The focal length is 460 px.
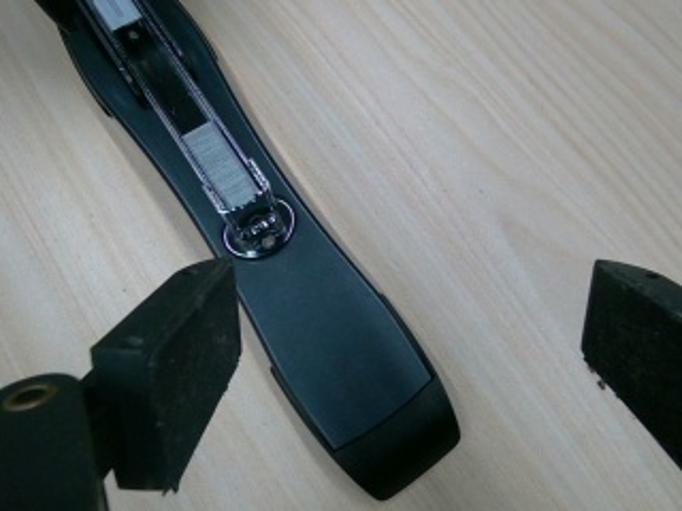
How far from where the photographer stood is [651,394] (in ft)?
0.247

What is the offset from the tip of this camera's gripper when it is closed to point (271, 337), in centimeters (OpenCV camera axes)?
(-4.1, 2.3, 5.7)

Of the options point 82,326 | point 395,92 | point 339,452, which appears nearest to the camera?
point 339,452

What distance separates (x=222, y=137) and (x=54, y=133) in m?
0.095

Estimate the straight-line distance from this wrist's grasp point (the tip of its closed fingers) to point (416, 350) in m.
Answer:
0.063

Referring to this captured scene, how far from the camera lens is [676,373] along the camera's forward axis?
70mm

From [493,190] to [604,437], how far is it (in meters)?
0.108

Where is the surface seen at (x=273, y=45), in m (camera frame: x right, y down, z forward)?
(-0.031, -0.098, 0.217)

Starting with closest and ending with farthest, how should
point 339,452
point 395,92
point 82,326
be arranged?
point 339,452 → point 82,326 → point 395,92

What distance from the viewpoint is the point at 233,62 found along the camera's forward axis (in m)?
0.215

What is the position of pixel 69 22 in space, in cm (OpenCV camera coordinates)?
(-10.0, -8.7, 17.7)

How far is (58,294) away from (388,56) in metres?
0.174

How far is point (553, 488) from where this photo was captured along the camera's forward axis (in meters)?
0.168

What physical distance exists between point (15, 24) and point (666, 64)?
30.8 centimetres

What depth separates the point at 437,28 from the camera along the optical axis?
0.220 m

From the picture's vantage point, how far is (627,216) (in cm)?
19.5

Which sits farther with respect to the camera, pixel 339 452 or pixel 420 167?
pixel 420 167

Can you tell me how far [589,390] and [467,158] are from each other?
10.8 cm

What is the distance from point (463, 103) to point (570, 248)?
0.081m

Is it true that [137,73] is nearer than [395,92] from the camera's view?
Yes

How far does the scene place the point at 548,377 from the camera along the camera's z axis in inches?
7.00

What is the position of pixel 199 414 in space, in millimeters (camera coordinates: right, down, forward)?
(-24, 27, 80)

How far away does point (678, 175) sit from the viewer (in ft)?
0.658

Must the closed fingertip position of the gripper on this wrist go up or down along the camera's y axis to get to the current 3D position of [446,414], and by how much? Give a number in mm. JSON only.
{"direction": "down", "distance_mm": 50}

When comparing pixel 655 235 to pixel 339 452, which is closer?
pixel 339 452

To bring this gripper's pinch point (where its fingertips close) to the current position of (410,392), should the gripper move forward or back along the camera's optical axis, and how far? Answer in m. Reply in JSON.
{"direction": "forward", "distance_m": 0.051}

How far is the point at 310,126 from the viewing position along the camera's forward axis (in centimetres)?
20.6
